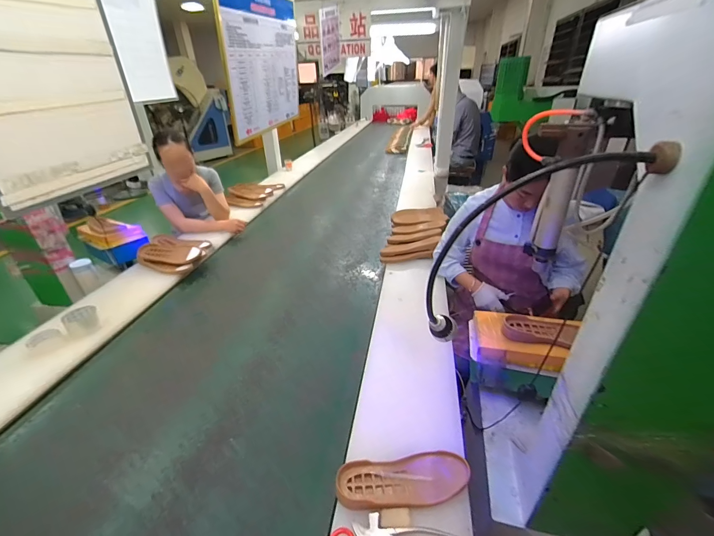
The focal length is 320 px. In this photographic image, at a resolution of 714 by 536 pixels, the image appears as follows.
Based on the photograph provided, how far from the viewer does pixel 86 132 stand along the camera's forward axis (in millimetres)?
573

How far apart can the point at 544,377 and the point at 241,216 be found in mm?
1815

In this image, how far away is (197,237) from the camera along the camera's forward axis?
1.666 m

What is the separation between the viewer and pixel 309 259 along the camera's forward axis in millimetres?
1552

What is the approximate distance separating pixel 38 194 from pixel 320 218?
178.5cm

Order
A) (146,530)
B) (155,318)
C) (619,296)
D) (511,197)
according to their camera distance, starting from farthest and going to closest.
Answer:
(155,318), (511,197), (146,530), (619,296)

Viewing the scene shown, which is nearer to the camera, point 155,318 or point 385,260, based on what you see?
point 155,318

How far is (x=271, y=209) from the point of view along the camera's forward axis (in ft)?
7.367

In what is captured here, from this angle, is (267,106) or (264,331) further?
(267,106)

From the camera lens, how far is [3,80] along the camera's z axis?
0.455 m

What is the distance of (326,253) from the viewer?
1625mm

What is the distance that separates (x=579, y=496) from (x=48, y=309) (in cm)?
189.2

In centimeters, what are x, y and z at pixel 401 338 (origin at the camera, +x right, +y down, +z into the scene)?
(13.7, 21.5, 98.3)

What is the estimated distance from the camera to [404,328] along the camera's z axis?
1.024 m

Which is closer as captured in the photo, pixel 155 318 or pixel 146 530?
pixel 146 530

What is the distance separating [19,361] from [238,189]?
5.223 ft

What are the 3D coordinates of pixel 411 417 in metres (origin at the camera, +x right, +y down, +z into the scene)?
(0.131, 0.358, 0.775)

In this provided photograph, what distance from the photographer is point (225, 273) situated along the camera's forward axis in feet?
4.741

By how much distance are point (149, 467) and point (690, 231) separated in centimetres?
101.2

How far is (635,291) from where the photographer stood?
0.388 meters

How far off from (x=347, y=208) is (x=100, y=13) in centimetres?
179.4

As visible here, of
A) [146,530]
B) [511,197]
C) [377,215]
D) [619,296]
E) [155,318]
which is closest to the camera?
[619,296]

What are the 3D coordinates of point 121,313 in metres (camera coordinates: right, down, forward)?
(-0.840, 0.163, 1.148)
